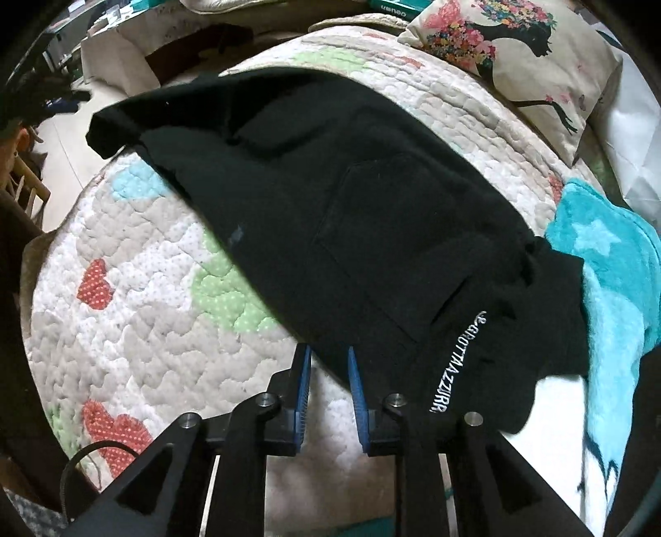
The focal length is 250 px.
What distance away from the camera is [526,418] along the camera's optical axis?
0.128 m

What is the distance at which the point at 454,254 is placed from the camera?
0.150 metres

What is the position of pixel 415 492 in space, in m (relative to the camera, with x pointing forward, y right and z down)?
(0.040, 0.019, 0.046)

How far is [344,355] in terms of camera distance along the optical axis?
137mm

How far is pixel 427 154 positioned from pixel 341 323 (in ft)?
0.451

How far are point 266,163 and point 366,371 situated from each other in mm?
151

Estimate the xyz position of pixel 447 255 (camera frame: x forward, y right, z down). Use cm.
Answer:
(15.0, 7.7, -1.9)

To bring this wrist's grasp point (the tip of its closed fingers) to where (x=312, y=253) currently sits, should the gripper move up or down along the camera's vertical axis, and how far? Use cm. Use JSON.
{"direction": "up", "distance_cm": 5.5}

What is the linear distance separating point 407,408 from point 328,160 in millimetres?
153

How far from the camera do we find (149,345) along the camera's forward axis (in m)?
0.132

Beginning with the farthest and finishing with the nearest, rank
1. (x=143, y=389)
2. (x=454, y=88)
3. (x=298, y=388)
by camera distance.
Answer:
(x=454, y=88), (x=143, y=389), (x=298, y=388)

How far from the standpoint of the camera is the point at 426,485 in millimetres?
41

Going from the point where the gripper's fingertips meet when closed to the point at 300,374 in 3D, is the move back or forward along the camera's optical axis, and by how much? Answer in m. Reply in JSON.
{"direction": "back", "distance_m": 0.037}

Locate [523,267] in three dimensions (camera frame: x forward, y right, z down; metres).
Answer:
(0.156, 0.154, -0.014)

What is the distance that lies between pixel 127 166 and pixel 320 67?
24.6cm

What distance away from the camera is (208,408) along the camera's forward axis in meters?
0.127

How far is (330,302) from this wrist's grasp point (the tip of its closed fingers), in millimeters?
30

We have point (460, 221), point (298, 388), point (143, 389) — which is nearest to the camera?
point (298, 388)

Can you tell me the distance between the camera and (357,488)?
0.397ft

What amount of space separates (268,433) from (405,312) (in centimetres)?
10.4

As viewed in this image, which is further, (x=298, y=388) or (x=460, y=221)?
(x=460, y=221)

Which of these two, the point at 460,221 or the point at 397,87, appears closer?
the point at 460,221

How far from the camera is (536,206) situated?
0.682 feet

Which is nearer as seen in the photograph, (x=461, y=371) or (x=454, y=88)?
(x=461, y=371)

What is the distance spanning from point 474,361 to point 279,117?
0.719 feet

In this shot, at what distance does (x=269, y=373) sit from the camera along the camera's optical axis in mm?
137

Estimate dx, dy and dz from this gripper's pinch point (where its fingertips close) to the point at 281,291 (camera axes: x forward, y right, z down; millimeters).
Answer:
(17, -28, -32)
